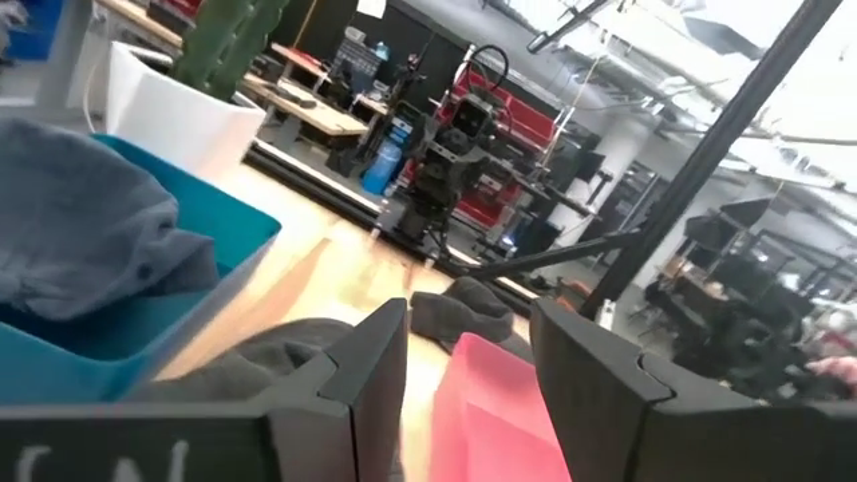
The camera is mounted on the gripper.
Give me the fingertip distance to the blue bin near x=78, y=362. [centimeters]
About 19.8 cm

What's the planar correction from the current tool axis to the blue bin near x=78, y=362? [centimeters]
Left 17.4 cm; down 6.3 cm

